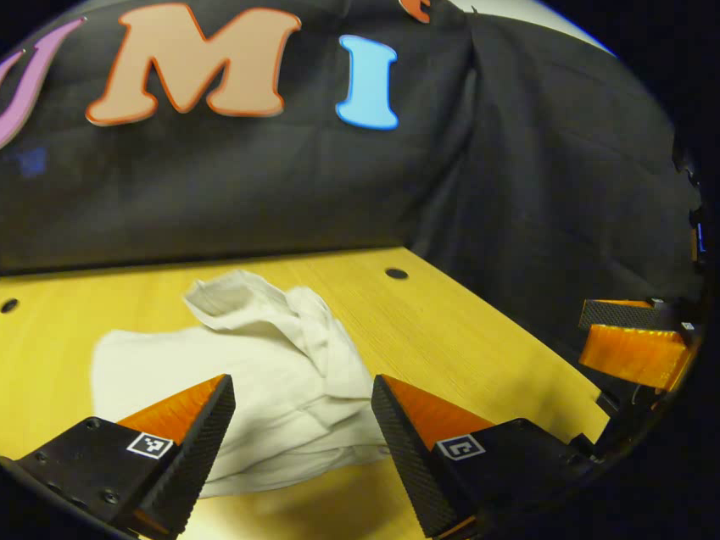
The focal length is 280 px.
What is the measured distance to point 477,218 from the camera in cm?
72.4

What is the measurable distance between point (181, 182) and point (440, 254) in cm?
66.6

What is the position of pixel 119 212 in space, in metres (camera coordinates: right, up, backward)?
(-0.388, 0.111, -0.306)

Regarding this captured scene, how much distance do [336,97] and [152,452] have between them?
1.868ft

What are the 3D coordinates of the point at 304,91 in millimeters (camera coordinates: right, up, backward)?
(-81, 360, -378)

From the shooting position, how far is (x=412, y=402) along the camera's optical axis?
0.113m

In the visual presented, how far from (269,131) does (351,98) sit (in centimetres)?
18.4

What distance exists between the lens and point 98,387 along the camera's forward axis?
159mm

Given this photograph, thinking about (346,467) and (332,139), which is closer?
(346,467)

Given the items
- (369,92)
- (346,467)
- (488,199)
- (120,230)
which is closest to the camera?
(346,467)

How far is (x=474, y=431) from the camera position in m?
0.075

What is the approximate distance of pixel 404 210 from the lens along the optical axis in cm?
64.8

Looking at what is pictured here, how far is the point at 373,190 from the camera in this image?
1.843 feet

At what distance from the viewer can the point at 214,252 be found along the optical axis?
18.19 inches

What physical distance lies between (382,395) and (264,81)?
1.648 feet

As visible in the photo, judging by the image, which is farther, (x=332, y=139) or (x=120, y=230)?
(x=332, y=139)

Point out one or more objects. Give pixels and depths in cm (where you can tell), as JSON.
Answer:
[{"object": "counter", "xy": [468, 356], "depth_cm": 39.4}, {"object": "white trousers", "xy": [241, 381], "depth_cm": 22.5}, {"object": "yellow wooden table", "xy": [36, 356]}]

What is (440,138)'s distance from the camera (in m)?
0.592
